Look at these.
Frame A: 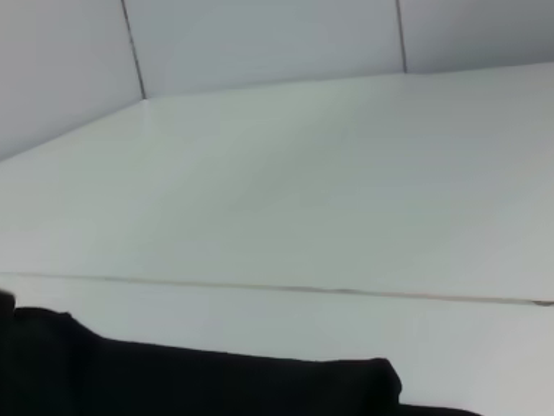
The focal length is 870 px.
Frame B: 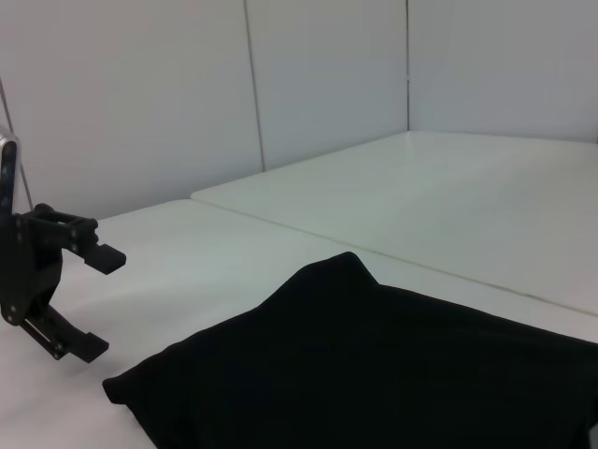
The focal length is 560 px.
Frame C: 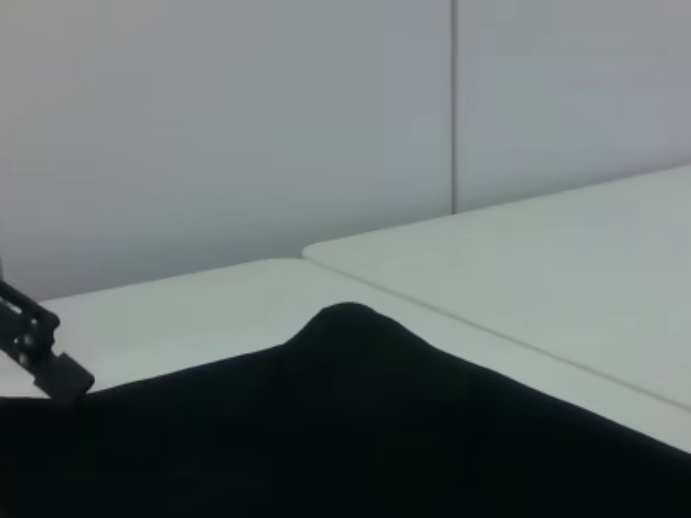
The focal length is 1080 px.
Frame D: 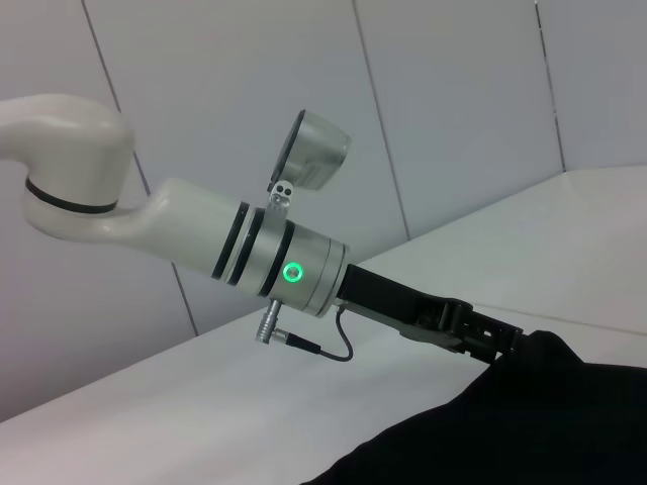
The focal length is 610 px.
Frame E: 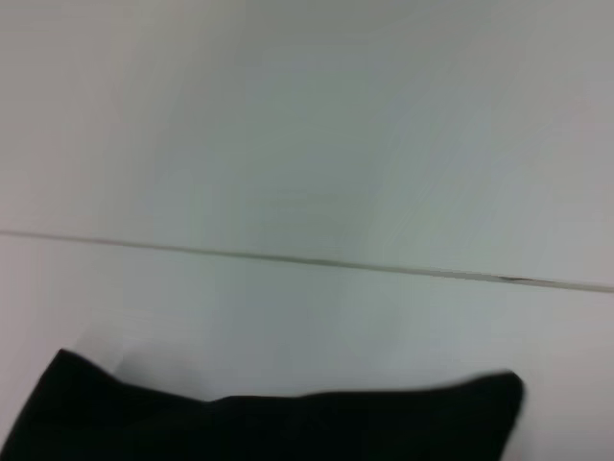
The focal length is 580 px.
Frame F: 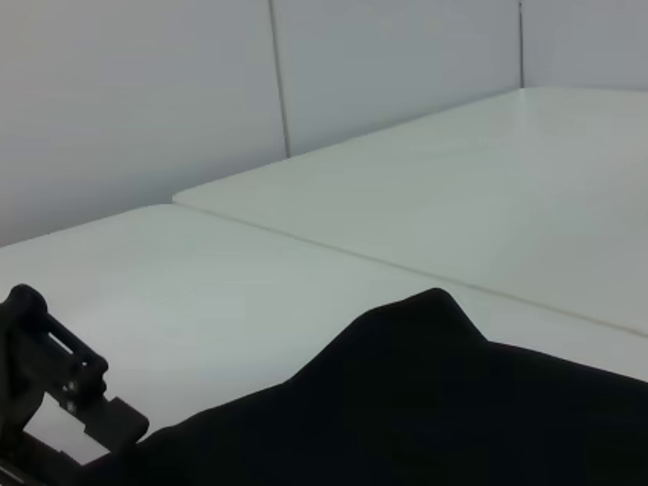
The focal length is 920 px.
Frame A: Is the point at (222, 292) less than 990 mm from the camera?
yes
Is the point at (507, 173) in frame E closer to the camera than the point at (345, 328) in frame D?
yes
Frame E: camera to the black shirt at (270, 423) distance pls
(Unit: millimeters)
297 mm
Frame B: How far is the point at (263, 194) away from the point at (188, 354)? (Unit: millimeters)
481 mm
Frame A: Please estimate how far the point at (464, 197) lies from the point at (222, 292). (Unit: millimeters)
193 mm
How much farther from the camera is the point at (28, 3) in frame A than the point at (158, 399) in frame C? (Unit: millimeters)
529 mm
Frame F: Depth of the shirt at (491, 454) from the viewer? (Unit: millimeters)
435 mm
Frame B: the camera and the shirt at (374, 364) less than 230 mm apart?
no
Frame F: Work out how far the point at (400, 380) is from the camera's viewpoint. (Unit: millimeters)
515 mm
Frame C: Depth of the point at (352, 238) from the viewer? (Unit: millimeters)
909 mm
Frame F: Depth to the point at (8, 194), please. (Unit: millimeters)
901 mm
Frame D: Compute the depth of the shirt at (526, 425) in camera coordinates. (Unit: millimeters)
439 mm
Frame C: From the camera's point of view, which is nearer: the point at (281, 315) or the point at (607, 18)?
the point at (281, 315)
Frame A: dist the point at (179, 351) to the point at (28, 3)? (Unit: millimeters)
760 mm
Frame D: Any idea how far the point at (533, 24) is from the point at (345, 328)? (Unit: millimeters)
750 mm
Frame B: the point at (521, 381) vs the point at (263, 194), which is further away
the point at (263, 194)
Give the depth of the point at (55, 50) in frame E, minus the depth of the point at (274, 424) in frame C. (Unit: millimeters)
137 mm
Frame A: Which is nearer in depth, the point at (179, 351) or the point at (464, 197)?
the point at (179, 351)
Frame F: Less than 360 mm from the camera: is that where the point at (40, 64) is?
no
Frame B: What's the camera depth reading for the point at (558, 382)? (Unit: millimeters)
371 mm
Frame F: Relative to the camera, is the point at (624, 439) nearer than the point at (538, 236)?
yes
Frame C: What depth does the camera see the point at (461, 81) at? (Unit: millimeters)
963 mm
